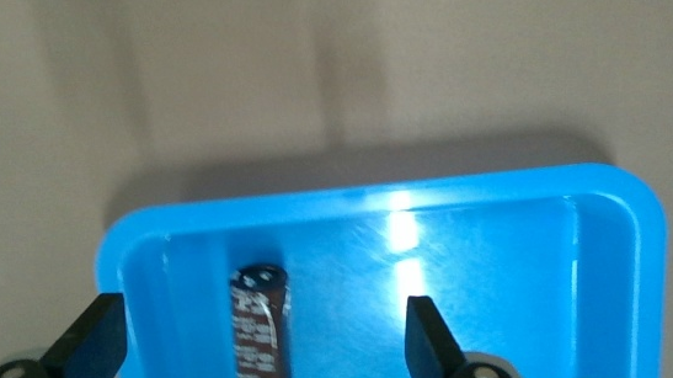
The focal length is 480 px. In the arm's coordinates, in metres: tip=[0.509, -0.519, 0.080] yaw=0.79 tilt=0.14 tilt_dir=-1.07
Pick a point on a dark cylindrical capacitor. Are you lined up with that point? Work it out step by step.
Dark cylindrical capacitor: pixel (260, 289)
Going straight down, the gripper lands at: (282, 224)
Gap right in the image ≈ -0.009 m
Gap up in the image ≈ -0.023 m
Image right, in the arm's axes = (cos(yaw), sin(yaw)) = (cos(0.79), sin(0.79)) = (0.704, 0.710)
Image up, in the arm's axes = (-sin(yaw), cos(yaw)) = (-0.710, 0.704)
Move = gap right × image right + gap up × image up = -0.009 × (0.704, 0.710) + (-0.023) × (-0.710, 0.704) = (0.010, -0.023) m
Goal = tip + move = (0.509, -0.519) + (0.010, -0.023) = (0.519, -0.542) m
Length of the move = √(0.010² + (-0.023)²) = 0.025 m
Lined up (within 0.02 m)? 0.025 ≥ 0.02, so no
